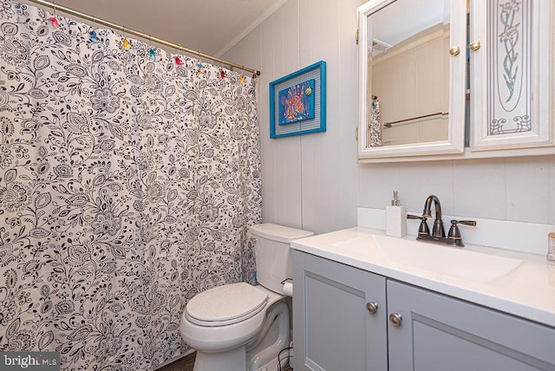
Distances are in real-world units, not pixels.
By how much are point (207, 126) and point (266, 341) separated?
1434mm

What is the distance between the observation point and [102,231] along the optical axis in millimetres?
1350

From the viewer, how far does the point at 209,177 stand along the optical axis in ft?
5.86

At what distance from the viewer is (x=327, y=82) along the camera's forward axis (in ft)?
4.87

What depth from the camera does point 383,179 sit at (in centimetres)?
123

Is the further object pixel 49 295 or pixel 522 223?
pixel 49 295

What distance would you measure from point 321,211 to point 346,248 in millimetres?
517

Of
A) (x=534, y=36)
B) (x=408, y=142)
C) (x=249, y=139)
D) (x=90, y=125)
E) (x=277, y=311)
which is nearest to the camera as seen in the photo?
(x=534, y=36)

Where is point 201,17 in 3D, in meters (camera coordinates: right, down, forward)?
(-0.57, -1.27, 1.92)

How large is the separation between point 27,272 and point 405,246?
65.5 inches

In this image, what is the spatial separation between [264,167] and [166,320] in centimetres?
123

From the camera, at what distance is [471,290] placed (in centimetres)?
57

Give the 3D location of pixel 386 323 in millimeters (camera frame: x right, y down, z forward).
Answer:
(310, 394, 724)

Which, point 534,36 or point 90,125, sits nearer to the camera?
point 534,36

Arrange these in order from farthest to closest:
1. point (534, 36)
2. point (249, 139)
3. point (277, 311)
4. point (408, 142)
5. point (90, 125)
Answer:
1. point (249, 139)
2. point (277, 311)
3. point (90, 125)
4. point (408, 142)
5. point (534, 36)

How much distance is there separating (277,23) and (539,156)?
66.0 inches

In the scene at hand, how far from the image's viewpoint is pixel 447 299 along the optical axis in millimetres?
609

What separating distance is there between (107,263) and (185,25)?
6.00 ft

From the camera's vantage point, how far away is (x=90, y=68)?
1.31 m

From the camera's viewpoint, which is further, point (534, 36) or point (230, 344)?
point (230, 344)

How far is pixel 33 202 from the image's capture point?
1170 millimetres

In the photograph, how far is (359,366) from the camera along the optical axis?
2.67 ft

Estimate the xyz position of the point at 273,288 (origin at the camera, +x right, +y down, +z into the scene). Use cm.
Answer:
(-2, 62, 155)
